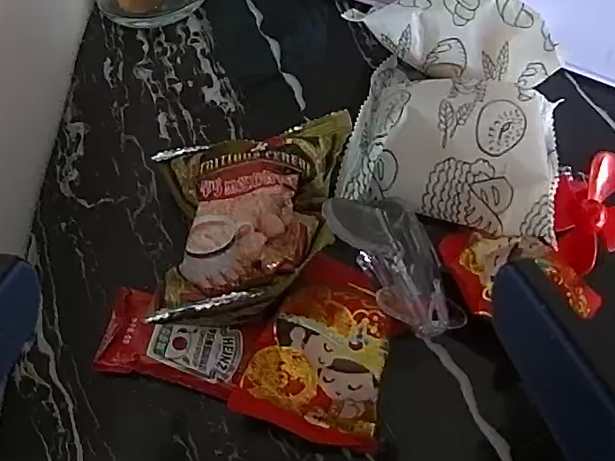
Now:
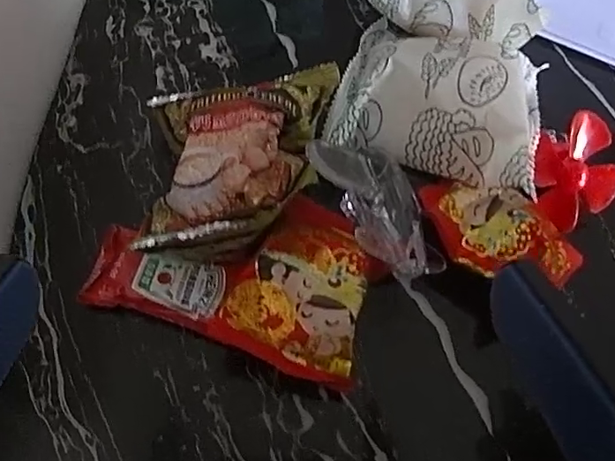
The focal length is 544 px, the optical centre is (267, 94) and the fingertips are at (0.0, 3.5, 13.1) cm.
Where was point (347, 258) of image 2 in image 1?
[367, 319]
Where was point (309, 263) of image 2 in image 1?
[328, 326]
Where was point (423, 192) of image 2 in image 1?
[443, 246]
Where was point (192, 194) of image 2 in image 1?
[207, 264]
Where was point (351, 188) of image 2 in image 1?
[370, 248]
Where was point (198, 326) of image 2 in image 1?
[218, 391]
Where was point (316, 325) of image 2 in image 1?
[338, 390]
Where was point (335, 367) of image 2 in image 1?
[359, 429]
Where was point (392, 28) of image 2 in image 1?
[402, 66]
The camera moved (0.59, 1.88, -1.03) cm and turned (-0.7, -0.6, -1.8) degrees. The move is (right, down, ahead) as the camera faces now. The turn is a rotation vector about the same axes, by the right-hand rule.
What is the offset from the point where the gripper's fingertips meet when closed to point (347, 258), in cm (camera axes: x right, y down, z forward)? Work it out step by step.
Match in image 1: (367, 319)
Lens distortion: too large to triangulate
Estimated depth ≈ 18.7 cm
Right of the camera ≈ 2.9 cm
Down from the camera ≈ 5.8 cm
From the fingertips = (right, down, depth) - fingertips = (2.9, 5.8, 18.7) - (0.0, 3.5, 13.1) = (2.9, 2.3, 5.6) cm
If I closed now, would that point be between the fingertips? no
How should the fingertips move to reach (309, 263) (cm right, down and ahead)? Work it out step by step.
Match in image 1: (328, 326)
Lens distortion: too large to triangulate
Estimated depth ≈ 18.6 cm
Right of the camera ≈ 1.5 cm
Down from the camera ≈ 6.0 cm
From the fingertips = (right, down, depth) - fingertips = (1.5, 6.0, 18.6) - (0.0, 3.5, 13.1) = (1.5, 2.5, 5.5) cm
If I closed now, would that point be between the fingertips? no
